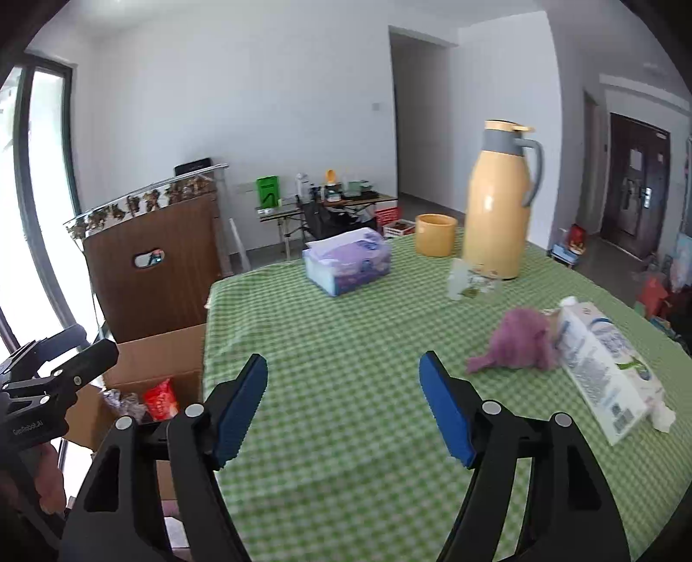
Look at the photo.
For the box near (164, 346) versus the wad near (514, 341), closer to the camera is the wad.
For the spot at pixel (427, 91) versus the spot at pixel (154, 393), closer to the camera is the spot at pixel (154, 393).
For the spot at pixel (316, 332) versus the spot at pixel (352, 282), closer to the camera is the spot at pixel (316, 332).
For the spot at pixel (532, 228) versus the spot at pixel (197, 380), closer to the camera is the spot at pixel (197, 380).
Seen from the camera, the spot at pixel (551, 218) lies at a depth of 79.4 in.
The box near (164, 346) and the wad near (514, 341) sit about 21.8 in from each other.
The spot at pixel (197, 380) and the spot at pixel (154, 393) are 3.7 in apart.
